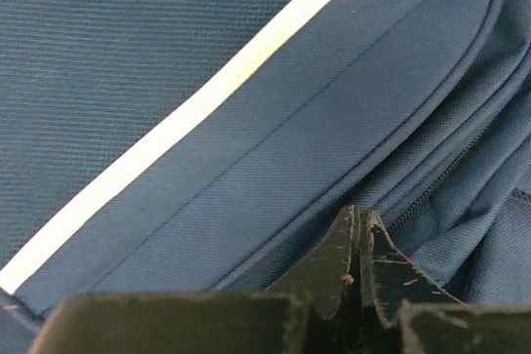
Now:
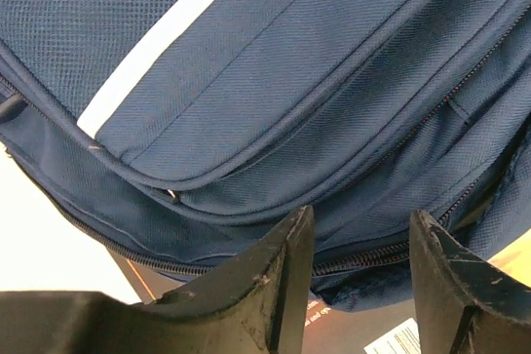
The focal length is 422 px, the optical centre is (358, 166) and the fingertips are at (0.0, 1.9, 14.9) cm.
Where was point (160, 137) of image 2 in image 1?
[87, 292]
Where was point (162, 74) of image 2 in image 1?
[91, 235]
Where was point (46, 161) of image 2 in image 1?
out of view
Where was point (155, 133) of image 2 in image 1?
[81, 290]
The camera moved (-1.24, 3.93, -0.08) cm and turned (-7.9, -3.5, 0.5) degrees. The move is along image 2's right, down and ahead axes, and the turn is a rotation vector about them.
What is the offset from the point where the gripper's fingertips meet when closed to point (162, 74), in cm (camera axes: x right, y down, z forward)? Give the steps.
Match in image 1: (91, 235)
Lens distortion: small
With the camera's turn undone = (91, 235) rotated by (7.9, 3.5, -0.5) degrees = (129, 177)
Shift in y = 177 - 74 = 103 px
Pixels from centre = 177 - 166 = 11 px
Depth = (focal length * move down - pixels from centre * move ahead) / shift = (422 * 3.93 - 11 * (-0.08)) / 103 = (1658.46 - (-0.88)) / 103 = 1659.34 / 103 = 16.1 cm
Right of the camera = (x - centre x) * depth / focal length = (162 - 358) * 16.1 / 422 = -7.5 cm
Down from the camera = (y - centre y) * depth / focal length = (74 - 166) * 16.1 / 422 = -3.5 cm
From the fingertips = (right, down, depth) - fingertips = (-7.5, -3.5, 16.1) - (0.0, 1.9, 14.9) = (-7.5, -5.4, 1.2) cm
Between the fingers? no
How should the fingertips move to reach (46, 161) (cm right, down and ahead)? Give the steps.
Match in image 1: out of view, so can't triangulate
Estimated depth: about 19.7 cm
Right of the camera: about -14.8 cm
Down from the camera: about -0.3 cm
From the fingertips = (right, down, depth) - fingertips = (-14.8, -0.3, 19.7) - (0.0, 1.9, 14.9) = (-14.8, -2.2, 4.8) cm
Between the fingers? no
